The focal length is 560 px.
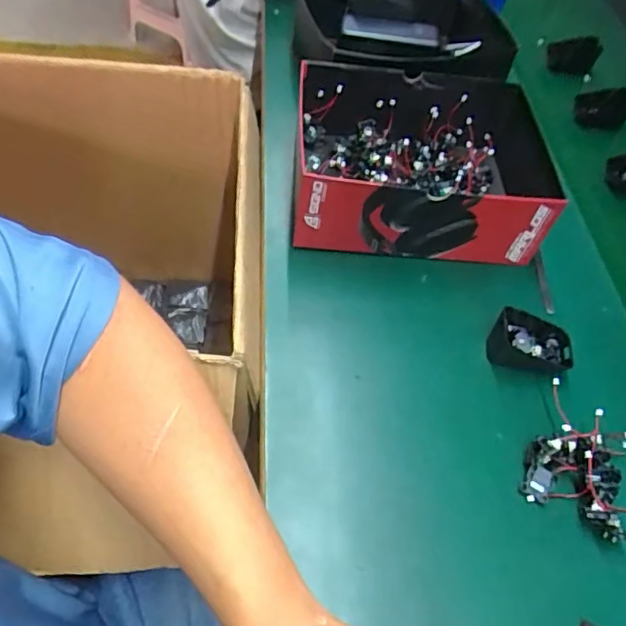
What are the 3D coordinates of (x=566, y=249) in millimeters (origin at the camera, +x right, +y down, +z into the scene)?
(250, -63, 554)

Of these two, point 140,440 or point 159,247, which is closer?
point 140,440

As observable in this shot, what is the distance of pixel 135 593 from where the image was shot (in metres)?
0.483

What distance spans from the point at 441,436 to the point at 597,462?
11.5 cm

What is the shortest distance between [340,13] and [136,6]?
1.132 meters

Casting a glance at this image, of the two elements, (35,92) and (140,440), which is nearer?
(140,440)

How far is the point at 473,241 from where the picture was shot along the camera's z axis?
0.528m

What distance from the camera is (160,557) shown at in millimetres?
445

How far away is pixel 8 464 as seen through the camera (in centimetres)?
41.6

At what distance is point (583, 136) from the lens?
0.727m

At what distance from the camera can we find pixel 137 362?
0.325 meters

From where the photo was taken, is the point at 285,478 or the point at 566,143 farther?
the point at 566,143

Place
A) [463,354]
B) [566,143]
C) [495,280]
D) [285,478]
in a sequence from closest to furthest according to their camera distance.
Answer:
[285,478], [463,354], [495,280], [566,143]

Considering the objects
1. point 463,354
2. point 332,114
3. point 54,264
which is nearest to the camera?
point 54,264

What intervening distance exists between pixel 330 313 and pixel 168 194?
327 millimetres

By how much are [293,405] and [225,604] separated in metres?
0.173

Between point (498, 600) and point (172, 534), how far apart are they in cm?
22.4

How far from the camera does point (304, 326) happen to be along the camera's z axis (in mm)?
506

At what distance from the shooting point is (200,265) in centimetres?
80.2

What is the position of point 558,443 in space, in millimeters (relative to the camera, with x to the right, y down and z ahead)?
(187, 99, 428)

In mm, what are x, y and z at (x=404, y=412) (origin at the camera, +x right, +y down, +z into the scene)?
(74, 81, 458)

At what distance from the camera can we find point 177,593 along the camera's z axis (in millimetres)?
493

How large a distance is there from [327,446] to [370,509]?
0.187 ft
